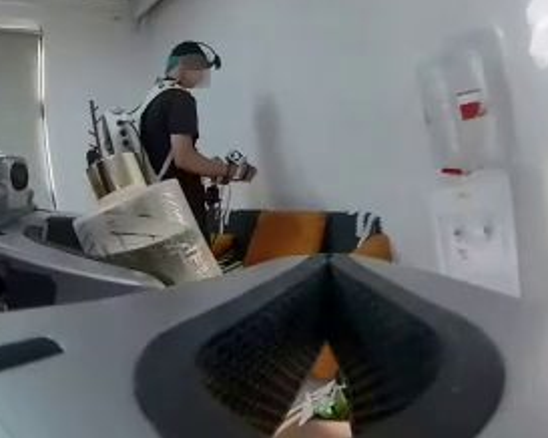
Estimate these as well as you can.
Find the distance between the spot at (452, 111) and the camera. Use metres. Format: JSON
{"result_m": 0.92}
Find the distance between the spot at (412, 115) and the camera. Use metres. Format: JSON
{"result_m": 1.27}
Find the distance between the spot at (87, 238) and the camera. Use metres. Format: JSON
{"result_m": 0.15}
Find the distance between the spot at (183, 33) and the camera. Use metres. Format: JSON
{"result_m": 2.42}
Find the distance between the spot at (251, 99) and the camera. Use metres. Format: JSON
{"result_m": 2.01}
